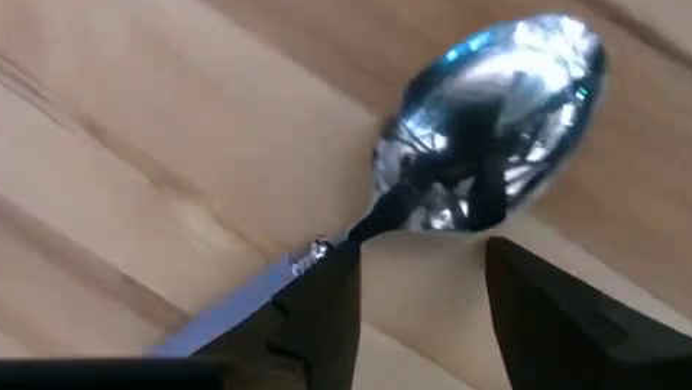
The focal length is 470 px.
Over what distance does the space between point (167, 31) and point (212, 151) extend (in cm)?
2.9

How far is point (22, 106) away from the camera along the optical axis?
0.434 ft

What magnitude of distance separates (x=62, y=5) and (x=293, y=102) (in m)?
0.06

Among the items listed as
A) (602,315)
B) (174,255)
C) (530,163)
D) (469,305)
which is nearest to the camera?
(602,315)

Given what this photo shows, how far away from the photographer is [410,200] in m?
0.10

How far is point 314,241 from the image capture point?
12.1 cm

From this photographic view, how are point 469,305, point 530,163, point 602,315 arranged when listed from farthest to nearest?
point 469,305 → point 530,163 → point 602,315

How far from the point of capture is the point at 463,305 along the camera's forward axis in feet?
0.38

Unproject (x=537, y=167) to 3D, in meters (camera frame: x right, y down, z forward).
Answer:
(0.036, -0.005, 0.087)

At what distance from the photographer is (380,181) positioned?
0.321 feet

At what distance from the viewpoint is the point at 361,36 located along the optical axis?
0.316 ft

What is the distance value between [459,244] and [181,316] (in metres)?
0.09

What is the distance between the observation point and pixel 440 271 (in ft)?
0.38

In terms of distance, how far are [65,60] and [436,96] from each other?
0.310 feet

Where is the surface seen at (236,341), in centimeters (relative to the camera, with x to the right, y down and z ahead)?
(-1.4, 1.9, 6.3)

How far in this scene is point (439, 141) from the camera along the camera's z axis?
0.290ft

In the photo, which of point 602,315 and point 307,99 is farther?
point 307,99

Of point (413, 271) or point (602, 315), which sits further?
point (413, 271)

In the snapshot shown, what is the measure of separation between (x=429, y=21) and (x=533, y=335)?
0.06m

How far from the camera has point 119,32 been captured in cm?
11.3

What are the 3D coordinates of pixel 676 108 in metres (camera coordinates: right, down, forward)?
(0.063, -0.016, 0.084)

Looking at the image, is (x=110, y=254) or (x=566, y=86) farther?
(x=110, y=254)

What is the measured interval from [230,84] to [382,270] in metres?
0.06
